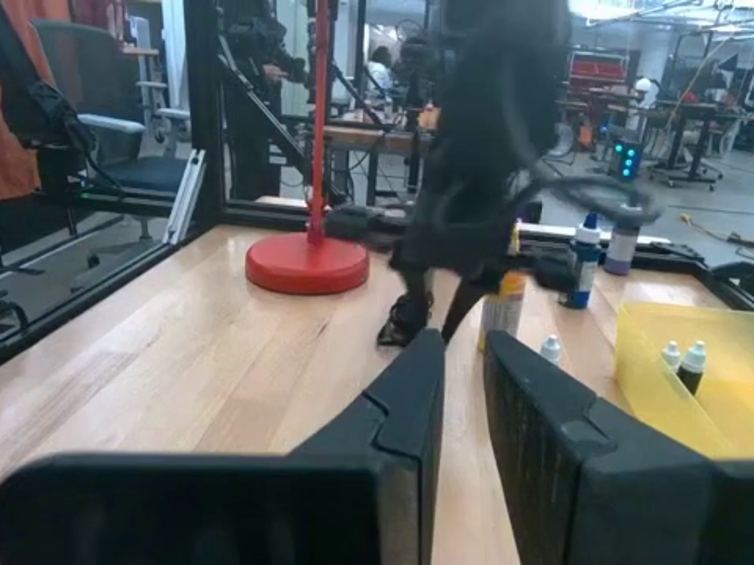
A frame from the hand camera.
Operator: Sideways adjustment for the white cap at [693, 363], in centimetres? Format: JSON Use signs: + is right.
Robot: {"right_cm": 22.0}
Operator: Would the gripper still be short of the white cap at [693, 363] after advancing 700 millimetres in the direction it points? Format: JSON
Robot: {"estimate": false}
